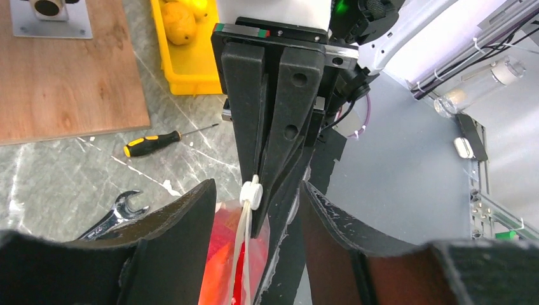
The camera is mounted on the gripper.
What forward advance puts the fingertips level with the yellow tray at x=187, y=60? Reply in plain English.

Roughly 15.2 inches.

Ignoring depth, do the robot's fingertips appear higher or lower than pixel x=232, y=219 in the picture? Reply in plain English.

In the picture, the robot's fingertips appear higher than pixel x=232, y=219.

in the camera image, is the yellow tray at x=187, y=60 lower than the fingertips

No.

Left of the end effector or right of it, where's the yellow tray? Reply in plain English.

left

